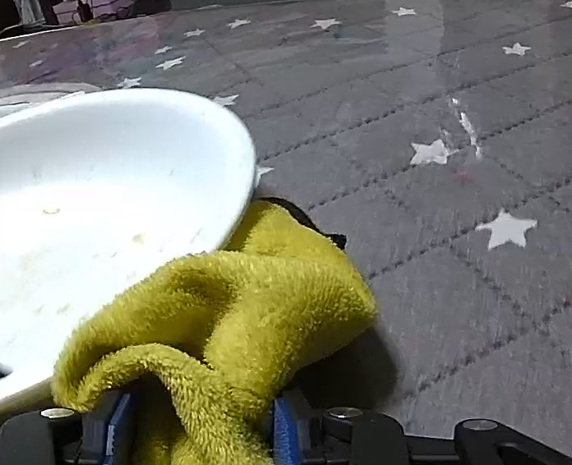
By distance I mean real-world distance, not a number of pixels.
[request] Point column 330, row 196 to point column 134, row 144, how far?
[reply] 9.6 centimeters
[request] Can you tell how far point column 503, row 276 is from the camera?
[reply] 20.9 centimeters
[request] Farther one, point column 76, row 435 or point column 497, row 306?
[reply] point column 497, row 306
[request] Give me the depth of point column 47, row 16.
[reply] 248.4 centimeters
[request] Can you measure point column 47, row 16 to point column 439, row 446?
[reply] 281.0 centimeters
